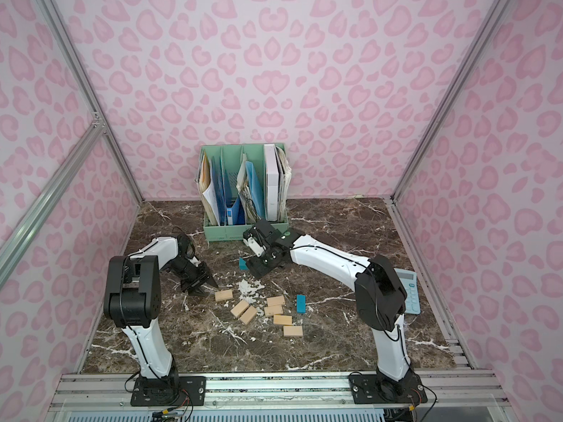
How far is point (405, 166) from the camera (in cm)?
113.7
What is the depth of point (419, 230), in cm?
112.2
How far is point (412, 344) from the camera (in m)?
0.831
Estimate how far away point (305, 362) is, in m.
0.801
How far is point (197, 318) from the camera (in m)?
0.885
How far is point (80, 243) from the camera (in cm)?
88.3
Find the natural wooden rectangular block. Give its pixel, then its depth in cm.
(223, 295), 92.8 cm
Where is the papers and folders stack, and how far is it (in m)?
(267, 199), 1.054 m
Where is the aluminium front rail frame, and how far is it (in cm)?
(77, 392), 76.2 cm
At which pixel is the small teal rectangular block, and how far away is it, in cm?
(301, 299), 92.2 cm
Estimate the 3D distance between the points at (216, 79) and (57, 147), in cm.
52.3
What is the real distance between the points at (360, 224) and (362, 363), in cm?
54.9
